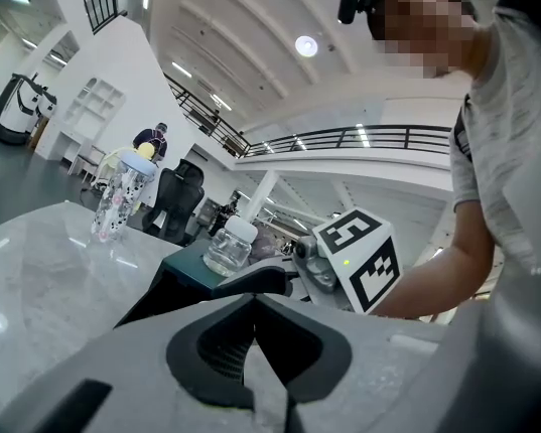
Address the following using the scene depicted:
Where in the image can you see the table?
(22, 277)

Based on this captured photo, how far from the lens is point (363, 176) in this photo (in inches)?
83.11

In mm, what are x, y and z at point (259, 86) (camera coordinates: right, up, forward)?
(-321, 5294, 5058)

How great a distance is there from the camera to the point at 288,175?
358.1cm

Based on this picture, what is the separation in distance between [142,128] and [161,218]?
9.272 feet

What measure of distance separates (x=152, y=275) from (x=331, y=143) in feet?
12.285

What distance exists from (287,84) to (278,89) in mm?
399

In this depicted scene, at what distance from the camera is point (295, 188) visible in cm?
482.1

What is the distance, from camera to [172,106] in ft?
8.485

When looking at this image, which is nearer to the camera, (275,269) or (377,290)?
(377,290)

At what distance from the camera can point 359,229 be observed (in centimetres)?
13.4

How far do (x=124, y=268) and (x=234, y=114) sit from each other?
8874 mm

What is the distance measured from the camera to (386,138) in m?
2.358

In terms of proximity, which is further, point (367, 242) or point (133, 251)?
point (133, 251)

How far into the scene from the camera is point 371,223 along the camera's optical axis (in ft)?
0.426

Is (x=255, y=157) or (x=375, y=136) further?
(x=255, y=157)

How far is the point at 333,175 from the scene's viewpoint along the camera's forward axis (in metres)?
2.556

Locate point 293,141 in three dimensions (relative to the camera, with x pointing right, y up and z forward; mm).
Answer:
(706, 2198, 4213)
